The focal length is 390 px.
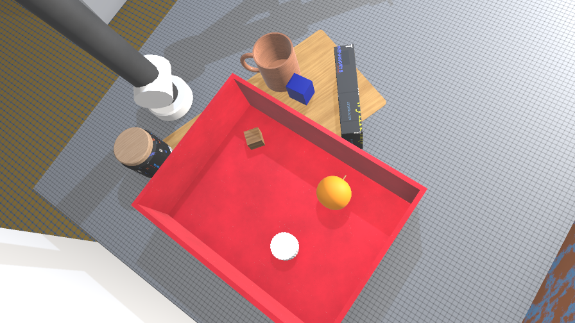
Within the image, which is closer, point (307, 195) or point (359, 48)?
point (307, 195)

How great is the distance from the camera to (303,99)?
79.8cm

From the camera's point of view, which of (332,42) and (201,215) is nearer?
(201,215)

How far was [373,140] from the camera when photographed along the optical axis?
2.541 feet

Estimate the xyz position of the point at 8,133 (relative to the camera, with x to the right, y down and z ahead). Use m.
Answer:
(-1.493, -0.149, 2.114)

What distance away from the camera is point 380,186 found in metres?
0.741

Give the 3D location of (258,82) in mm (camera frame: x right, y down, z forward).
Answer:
(-63, -170, 856)

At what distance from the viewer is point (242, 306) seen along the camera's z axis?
728 millimetres

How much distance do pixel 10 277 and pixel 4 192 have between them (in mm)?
1608

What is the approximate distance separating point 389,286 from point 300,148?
0.307 m

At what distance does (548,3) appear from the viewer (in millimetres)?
791

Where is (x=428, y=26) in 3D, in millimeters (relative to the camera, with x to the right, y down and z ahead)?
(294, -282, 824)

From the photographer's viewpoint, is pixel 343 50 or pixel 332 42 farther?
pixel 332 42

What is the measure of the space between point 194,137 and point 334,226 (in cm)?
30.9

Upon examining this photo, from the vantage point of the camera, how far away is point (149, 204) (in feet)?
2.387

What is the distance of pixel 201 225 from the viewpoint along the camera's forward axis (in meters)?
0.783

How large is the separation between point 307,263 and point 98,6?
200.4 cm

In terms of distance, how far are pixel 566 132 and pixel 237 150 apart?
0.617m

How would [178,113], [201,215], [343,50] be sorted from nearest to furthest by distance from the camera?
[343,50] < [201,215] < [178,113]

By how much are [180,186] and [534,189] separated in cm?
65.4

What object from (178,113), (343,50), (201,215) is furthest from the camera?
(178,113)

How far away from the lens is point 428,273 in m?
0.688

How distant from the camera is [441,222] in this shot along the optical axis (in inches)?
27.88
